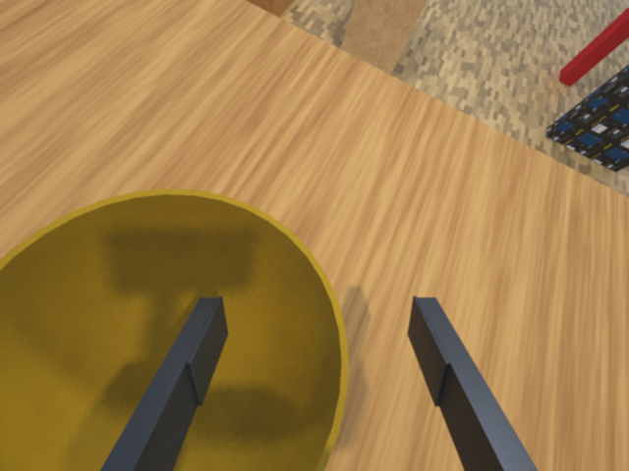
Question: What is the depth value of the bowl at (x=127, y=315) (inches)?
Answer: 6.5 inches

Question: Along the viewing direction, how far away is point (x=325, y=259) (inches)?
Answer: 8.1 inches

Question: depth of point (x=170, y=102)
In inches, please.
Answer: 9.0 inches

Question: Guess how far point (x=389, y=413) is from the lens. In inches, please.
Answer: 7.0 inches

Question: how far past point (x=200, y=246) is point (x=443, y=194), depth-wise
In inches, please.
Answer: 3.1 inches

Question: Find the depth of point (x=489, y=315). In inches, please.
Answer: 8.4 inches

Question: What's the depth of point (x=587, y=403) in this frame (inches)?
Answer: 8.0 inches

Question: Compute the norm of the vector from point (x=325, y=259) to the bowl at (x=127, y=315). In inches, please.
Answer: 4.7 inches

